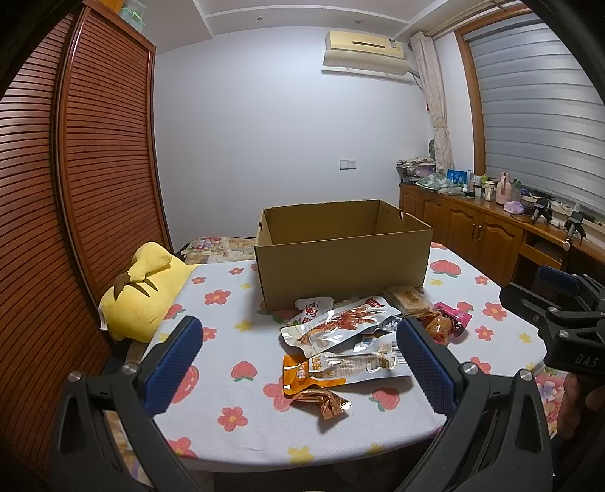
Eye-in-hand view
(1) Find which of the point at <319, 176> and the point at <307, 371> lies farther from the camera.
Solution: the point at <319, 176>
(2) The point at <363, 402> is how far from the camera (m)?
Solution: 0.217 meters
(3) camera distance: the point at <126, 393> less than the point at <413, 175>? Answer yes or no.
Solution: yes
